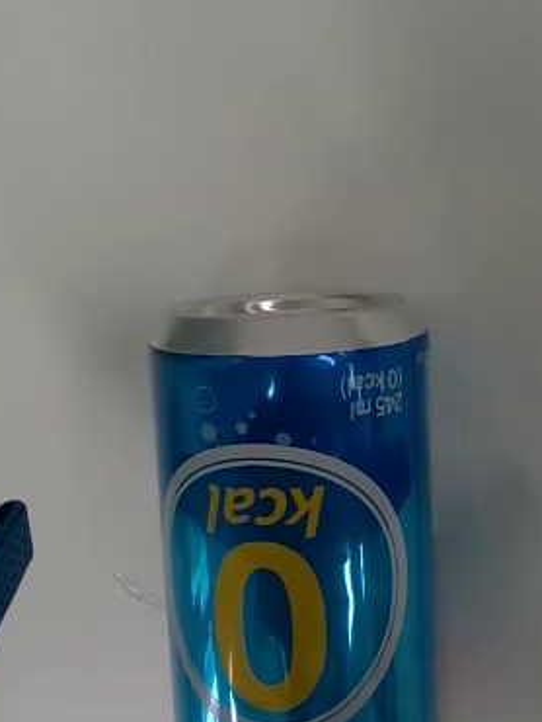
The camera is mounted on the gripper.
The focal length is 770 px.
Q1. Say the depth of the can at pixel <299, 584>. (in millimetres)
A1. 128

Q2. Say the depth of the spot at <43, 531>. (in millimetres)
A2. 216

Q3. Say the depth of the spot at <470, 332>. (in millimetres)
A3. 157

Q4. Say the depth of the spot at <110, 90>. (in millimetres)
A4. 183

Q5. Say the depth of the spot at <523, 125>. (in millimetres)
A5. 145

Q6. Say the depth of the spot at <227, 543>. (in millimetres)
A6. 130

